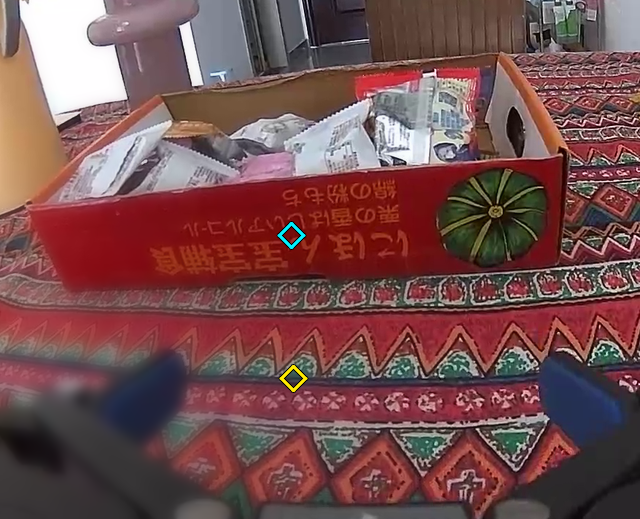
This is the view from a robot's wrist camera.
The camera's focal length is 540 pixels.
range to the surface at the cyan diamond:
29.2 cm
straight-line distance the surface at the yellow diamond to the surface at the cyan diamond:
8.1 cm
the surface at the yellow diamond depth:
25.1 cm
